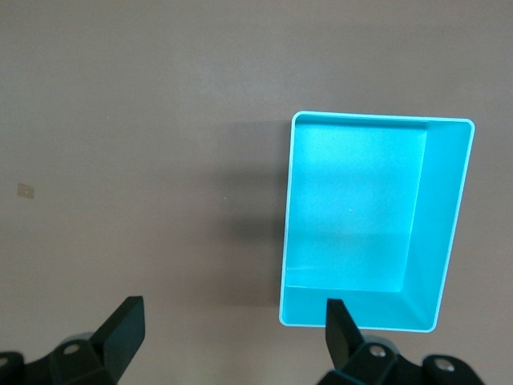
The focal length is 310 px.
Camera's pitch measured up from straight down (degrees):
13 degrees
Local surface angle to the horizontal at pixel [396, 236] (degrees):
0 degrees
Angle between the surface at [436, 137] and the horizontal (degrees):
87 degrees
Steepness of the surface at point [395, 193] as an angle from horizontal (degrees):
1 degree
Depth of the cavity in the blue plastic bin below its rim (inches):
3.9 in
